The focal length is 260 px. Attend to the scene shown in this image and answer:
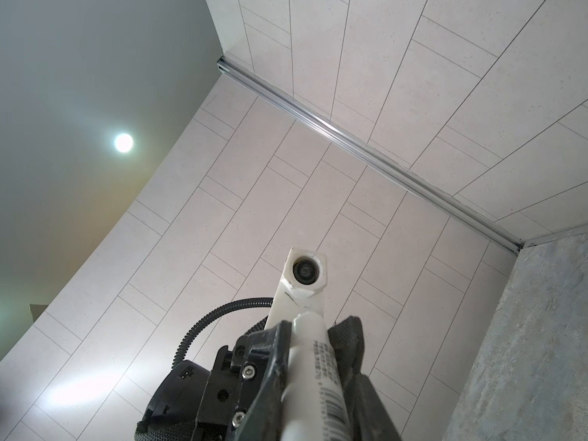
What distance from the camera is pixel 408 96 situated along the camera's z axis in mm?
538

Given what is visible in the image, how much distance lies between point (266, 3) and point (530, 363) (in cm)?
81.8

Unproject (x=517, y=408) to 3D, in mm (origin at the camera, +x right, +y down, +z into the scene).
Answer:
(372, 293, 393)

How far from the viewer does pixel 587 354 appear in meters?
0.34

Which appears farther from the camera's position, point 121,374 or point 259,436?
point 121,374

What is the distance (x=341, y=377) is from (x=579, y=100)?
522 millimetres

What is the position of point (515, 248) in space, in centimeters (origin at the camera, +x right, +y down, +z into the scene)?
(57.9, 7.0, 64.4)

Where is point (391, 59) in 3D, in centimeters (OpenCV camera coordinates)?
(18.3, -27.8, 50.2)

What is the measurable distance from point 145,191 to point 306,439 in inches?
32.78

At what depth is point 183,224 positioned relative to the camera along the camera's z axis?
0.75 m

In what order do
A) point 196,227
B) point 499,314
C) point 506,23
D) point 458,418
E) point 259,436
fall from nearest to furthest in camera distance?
point 259,436 → point 506,23 → point 458,418 → point 499,314 → point 196,227

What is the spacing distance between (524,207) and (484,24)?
39.1 cm

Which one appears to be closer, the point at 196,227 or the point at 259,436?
the point at 259,436

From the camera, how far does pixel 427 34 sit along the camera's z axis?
0.43m

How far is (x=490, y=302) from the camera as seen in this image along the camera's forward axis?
24.94 inches

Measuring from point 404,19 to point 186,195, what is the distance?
2.064 ft

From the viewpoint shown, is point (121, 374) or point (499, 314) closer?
point (499, 314)

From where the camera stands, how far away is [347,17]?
494mm

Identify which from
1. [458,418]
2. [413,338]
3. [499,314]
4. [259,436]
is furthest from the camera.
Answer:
[413,338]

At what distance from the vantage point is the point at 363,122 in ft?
2.23

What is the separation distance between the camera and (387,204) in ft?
2.36

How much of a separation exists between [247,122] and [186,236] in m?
0.35

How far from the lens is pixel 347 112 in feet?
2.25
